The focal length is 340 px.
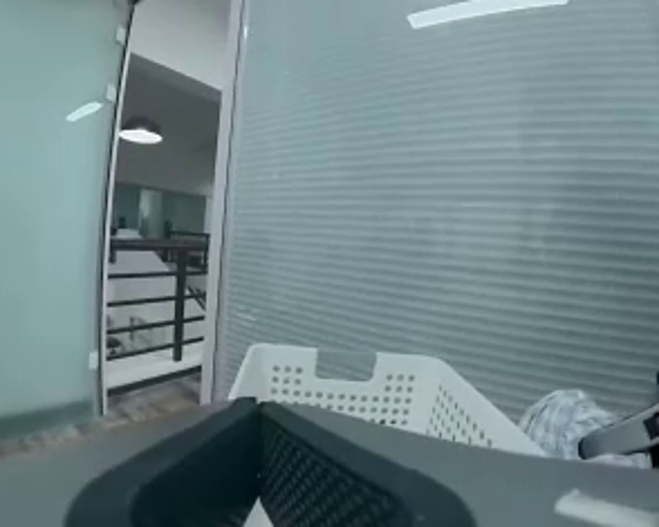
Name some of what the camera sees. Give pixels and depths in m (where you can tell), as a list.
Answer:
- cloth (572, 418)
- basket (402, 393): 0.455 m

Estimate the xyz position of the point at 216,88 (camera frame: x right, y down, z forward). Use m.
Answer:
(-0.790, -1.288, 2.181)

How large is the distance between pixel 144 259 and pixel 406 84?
6.488 ft

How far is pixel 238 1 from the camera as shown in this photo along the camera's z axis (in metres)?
0.924

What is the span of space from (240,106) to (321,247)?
0.512 metres

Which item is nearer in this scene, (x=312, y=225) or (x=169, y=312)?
(x=312, y=225)

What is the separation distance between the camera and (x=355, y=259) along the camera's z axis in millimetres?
787

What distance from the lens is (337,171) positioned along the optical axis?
800 millimetres

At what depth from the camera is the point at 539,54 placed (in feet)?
1.896

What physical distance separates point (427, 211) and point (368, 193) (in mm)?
138

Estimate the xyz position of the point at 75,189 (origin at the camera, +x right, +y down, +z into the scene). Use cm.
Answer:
(-121.9, -35.3, 131.6)

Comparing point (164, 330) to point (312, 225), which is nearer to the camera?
point (312, 225)

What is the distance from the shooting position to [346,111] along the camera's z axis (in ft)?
2.566

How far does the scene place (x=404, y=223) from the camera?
73.1cm

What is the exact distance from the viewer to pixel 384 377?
45.5cm

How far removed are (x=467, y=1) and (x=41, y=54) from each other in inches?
68.82

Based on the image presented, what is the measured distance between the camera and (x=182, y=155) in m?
2.245
